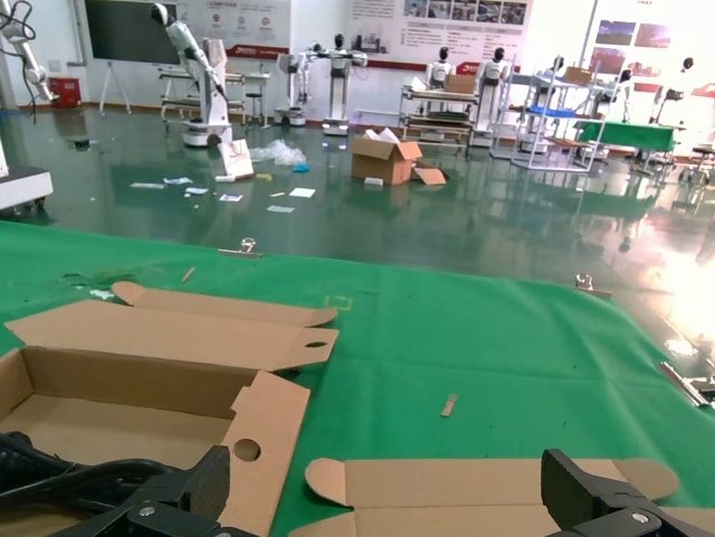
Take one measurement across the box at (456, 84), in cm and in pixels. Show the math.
True span ≈ 34.9 cm
Opposite edges: (445, 84), (475, 84)
Apparent span = 475 - 445 = 30 px
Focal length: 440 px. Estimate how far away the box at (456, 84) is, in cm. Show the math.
Depth = focal length · true span / apparent span = 440 · 34.9 / 30 = 511.9 cm
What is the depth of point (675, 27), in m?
4.695
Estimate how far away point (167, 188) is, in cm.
343.7
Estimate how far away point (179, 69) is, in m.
5.249
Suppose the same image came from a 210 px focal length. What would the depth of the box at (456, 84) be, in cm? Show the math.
Depth = focal length · true span / apparent span = 210 · 34.9 / 30 = 244.3 cm
